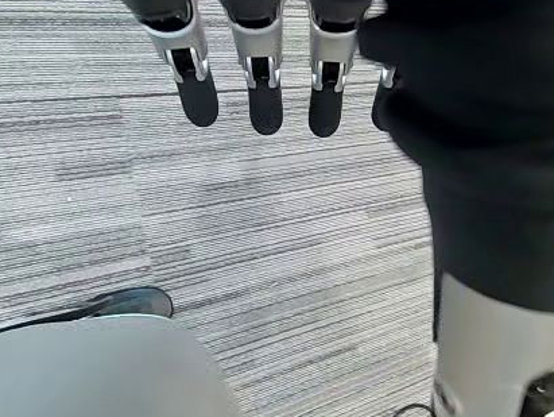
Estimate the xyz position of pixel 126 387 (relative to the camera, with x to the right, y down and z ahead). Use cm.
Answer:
(-6.9, 8.3, 20.4)

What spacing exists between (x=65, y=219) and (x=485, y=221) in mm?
592

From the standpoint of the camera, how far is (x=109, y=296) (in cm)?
57.9

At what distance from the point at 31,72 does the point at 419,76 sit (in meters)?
0.637

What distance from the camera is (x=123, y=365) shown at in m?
0.209

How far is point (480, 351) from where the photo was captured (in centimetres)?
7.8

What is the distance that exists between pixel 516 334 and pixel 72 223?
58.6 centimetres

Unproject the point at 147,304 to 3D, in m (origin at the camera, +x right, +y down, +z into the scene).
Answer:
(-0.172, 0.129, 0.586)

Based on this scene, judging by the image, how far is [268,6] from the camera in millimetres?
124

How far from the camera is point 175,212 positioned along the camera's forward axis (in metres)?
0.608

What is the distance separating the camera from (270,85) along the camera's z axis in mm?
183

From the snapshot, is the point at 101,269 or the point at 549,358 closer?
the point at 549,358

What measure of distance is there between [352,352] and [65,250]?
436 millimetres

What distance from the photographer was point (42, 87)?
0.582 m

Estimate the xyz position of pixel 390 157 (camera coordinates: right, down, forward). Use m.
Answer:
(0.201, -0.091, 0.731)

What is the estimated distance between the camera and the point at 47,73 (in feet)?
1.920

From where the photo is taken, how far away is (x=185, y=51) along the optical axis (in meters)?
0.150

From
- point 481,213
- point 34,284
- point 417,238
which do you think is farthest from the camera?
point 417,238

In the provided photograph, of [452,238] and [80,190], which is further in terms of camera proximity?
[80,190]

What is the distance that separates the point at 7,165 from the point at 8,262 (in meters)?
0.121

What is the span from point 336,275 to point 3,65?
1.761 ft

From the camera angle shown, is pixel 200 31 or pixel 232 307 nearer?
pixel 200 31

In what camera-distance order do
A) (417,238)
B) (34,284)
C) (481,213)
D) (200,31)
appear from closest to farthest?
1. (481,213)
2. (200,31)
3. (34,284)
4. (417,238)
